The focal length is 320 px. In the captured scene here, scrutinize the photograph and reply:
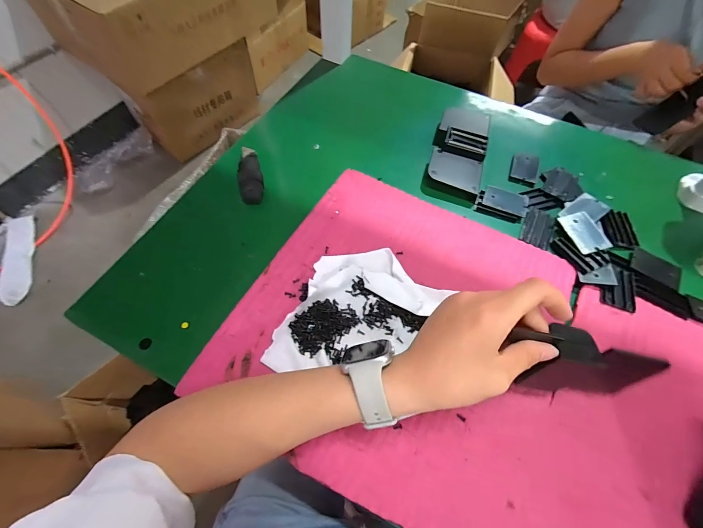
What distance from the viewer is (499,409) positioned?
30.5cm

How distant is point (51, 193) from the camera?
126.5 cm

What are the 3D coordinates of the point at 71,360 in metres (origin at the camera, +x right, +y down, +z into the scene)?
(-1.019, 0.350, 1.162)

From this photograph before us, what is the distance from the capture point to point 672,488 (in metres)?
0.280

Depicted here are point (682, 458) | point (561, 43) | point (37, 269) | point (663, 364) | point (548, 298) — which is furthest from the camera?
point (37, 269)

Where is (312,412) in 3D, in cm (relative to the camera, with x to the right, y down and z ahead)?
(-3.0, 11.5, 25.1)

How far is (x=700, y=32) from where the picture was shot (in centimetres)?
58.1

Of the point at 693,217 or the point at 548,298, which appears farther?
the point at 693,217

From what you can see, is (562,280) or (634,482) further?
(562,280)

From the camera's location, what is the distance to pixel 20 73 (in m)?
0.980

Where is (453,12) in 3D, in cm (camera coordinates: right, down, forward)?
(29.7, -73.4, 93.4)

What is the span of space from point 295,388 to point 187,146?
147.9cm

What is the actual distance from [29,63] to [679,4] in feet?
5.482

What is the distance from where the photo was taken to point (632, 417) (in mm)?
303

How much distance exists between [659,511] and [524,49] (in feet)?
5.261

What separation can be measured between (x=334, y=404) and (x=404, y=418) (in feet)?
0.279

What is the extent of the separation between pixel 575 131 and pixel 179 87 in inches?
52.26

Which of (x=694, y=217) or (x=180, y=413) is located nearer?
(x=180, y=413)

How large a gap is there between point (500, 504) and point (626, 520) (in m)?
0.103

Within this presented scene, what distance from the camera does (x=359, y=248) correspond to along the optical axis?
38.1cm

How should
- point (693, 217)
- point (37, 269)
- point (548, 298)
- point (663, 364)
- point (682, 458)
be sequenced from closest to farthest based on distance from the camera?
1. point (548, 298)
2. point (663, 364)
3. point (682, 458)
4. point (693, 217)
5. point (37, 269)

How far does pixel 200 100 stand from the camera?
1310mm

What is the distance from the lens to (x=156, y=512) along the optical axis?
0.204m
